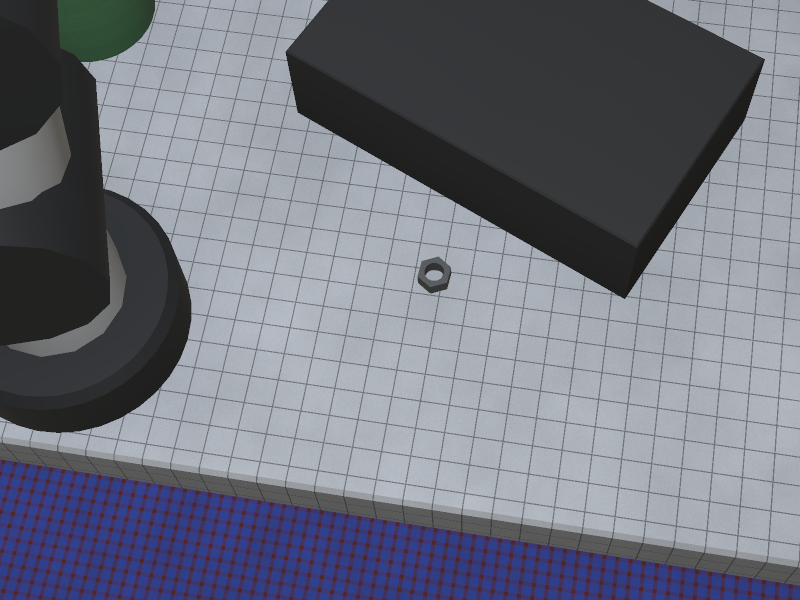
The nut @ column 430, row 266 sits 60cm from the camera.
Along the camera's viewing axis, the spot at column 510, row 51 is 59cm out.
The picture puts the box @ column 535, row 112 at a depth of 58cm.
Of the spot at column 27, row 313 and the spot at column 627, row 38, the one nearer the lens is the spot at column 27, row 313.
